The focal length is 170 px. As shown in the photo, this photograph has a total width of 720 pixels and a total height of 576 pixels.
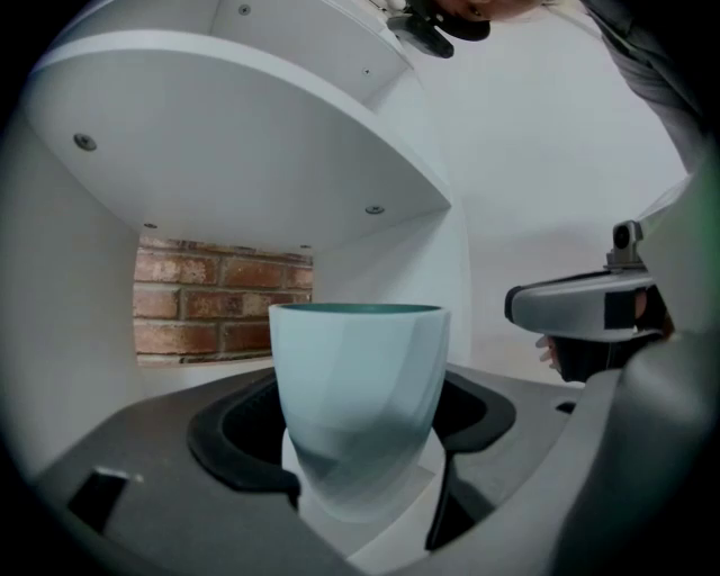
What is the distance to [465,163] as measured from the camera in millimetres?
381

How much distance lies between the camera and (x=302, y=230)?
161mm

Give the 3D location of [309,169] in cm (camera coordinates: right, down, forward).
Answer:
(-2.7, -6.2, 7.8)

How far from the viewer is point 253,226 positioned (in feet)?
0.475

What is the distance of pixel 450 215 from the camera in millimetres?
111

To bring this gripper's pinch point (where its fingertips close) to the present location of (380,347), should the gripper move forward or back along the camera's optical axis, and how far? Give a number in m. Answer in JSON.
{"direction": "back", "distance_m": 0.057}

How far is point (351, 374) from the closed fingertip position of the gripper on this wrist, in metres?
0.062

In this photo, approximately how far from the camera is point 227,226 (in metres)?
0.136

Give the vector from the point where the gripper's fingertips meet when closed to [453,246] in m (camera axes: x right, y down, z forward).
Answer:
(0.059, -0.081, 0.001)

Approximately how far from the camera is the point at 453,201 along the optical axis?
110 millimetres

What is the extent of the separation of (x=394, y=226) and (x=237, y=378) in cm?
16.3

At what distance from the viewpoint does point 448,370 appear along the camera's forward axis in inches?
3.35

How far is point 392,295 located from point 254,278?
26.1cm

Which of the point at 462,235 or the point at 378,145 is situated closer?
the point at 378,145

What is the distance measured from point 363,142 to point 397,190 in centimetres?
4.3

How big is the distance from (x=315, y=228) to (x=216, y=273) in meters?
0.219

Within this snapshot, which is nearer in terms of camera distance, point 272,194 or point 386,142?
point 386,142

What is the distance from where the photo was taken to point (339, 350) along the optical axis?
5.4cm

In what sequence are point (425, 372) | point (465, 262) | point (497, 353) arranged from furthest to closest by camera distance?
point (497, 353)
point (465, 262)
point (425, 372)

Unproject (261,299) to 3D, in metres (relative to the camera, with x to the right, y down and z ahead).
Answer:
(-0.185, 0.026, 0.291)

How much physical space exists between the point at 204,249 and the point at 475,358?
624 millimetres

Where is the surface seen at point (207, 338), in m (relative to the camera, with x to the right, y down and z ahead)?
(-0.259, 0.089, 0.223)

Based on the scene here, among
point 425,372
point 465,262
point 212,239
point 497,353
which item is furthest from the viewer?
point 497,353

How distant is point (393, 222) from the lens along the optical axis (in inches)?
5.71

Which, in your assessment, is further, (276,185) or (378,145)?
(276,185)

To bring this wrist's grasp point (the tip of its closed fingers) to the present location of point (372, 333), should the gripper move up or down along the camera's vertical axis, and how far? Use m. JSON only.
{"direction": "up", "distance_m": 0.038}

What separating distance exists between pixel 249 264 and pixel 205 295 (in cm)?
9.4
